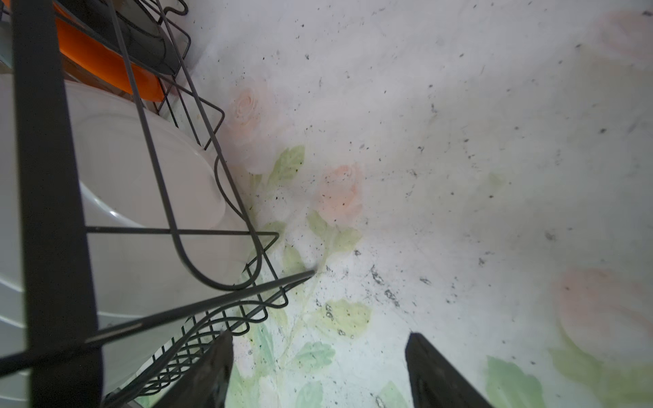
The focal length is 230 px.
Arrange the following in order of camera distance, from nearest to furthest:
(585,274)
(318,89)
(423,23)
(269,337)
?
(585,274) → (423,23) → (318,89) → (269,337)

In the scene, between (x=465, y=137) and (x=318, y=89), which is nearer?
(x=465, y=137)

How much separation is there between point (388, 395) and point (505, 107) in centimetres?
19.5

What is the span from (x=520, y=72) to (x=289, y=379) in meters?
0.275

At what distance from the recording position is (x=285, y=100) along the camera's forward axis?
0.224m

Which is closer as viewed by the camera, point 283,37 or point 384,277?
point 384,277

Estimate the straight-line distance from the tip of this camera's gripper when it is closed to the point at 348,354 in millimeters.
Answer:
106

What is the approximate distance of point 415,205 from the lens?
16.0 cm

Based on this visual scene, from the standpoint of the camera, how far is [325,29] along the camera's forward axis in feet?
0.664

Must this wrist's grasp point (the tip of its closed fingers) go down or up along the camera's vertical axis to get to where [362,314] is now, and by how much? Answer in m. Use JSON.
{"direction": "down", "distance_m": 0.021}

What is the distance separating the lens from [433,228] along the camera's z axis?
0.154m

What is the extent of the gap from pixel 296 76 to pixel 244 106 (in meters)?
0.073

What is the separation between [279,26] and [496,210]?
24.7 cm

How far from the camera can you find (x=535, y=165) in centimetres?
12.9

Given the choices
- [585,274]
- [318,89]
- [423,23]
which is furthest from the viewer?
[318,89]

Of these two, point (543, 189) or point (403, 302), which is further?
point (403, 302)

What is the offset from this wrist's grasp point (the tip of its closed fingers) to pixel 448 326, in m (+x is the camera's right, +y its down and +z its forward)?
(0.084, 0.017, 0.054)

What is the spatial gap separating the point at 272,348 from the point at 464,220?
197mm

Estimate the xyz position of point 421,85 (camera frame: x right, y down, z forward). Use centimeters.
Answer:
(7.2, -8.6, 16.0)

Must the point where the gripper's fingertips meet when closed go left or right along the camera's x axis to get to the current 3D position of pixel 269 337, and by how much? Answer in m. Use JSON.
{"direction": "left", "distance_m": 0.048}

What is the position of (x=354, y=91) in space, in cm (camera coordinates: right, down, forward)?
(2.8, -9.5, 18.6)

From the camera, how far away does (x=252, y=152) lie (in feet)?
0.804

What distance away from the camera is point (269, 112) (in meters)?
0.234

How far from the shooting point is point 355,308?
0.181m

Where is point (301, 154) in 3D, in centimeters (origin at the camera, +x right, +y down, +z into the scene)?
(-1.7, -5.3, 21.2)

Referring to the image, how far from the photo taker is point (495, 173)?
0.138 meters

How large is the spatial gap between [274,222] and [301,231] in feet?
0.108
